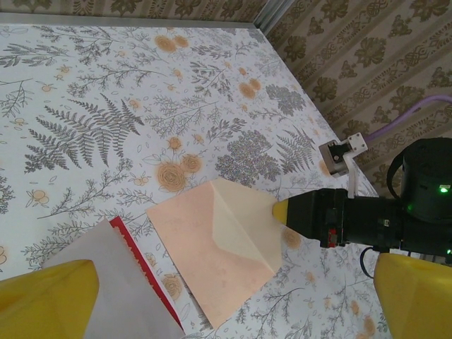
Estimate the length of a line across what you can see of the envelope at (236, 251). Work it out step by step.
True size ~ 16.3 cm
Edges: (199, 186), (258, 289)
Size in the image = sqrt((258 - 199)**2 + (289 - 186)**2) = 119 px
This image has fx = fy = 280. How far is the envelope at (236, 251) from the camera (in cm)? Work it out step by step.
Depth = focal length * true size / size in the image = 280 * 16.3 / 119 = 38.4 cm
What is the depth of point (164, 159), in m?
0.385
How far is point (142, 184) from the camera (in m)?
0.351
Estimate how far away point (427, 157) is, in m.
0.245
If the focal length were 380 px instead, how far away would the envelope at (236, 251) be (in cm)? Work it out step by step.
Depth = focal length * true size / size in the image = 380 * 16.3 / 119 = 52.1 cm
